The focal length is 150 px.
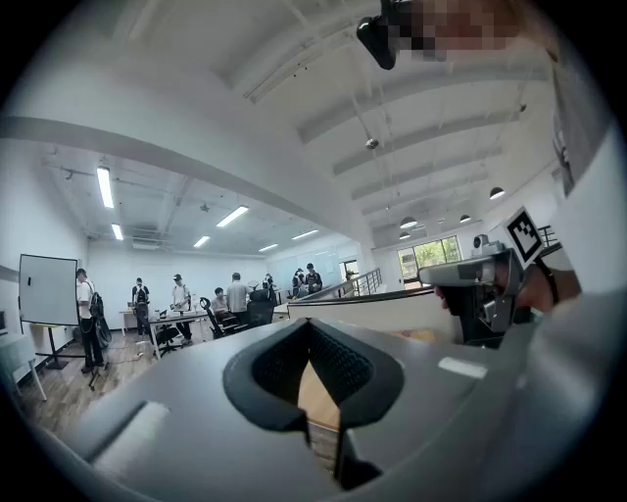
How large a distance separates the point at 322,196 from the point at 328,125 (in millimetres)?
1276

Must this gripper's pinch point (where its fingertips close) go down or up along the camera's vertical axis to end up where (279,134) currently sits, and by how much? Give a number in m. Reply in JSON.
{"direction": "up", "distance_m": 1.711}

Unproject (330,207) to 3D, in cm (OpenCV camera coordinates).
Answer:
(42.7, -83.3, 291.3)

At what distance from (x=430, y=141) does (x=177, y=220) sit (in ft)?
24.616

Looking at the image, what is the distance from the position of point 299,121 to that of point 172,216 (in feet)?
13.755

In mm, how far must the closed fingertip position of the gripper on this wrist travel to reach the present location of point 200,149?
1379

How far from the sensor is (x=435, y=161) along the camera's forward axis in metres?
3.204

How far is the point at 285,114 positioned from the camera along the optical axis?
1.880m

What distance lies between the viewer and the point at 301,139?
7.693 ft

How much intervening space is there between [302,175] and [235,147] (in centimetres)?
116.8

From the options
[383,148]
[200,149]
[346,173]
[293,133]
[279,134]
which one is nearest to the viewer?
[200,149]

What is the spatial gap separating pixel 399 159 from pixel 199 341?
6.877 metres

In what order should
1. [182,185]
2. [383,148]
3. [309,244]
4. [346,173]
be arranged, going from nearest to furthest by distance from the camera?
[182,185] < [383,148] < [346,173] < [309,244]

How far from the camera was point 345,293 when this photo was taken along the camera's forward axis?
3016 millimetres

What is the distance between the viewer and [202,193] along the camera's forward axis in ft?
10.311

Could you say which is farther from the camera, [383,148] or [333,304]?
[383,148]

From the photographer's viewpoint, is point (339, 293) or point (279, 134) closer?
point (279, 134)

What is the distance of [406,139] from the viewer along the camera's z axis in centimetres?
256.5

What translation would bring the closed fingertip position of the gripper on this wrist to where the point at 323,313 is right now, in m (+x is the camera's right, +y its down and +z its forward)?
(0.117, 0.518, 1.122)

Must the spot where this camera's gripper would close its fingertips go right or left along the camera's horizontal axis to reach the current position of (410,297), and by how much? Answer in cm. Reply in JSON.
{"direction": "right", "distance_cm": 69.5}

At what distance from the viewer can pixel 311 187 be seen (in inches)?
91.29

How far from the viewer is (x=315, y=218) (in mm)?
2414

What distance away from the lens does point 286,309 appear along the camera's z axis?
2.360m

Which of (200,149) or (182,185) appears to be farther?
(182,185)

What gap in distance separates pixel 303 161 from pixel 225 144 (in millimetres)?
1509

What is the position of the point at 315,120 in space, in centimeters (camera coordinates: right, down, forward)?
(11.2, -222.6, 208.3)

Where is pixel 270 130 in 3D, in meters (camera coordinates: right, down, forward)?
(-0.519, -1.583, 1.646)
